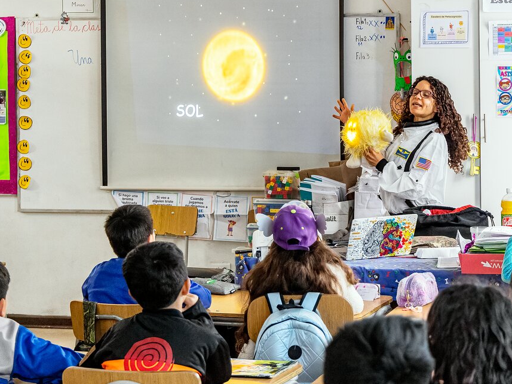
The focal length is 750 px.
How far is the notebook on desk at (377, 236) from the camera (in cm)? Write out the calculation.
Opposite edges: (348, 240), (414, 234)
Real size: about 30.7 cm
Size in the image = sqrt((414 - 348)^2 + (240 - 234)^2) = 66 px
Depth = focal length * real size / size in the image = 750 * 30.7 / 66 = 348.9 cm
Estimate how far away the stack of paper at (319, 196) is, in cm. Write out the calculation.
Opposite edges: (299, 194), (346, 194)
Real size: about 26.6 cm
Size in the image = 346 - 299 = 47 px
Depth = focal length * real size / size in the image = 750 * 26.6 / 47 = 424.5 cm
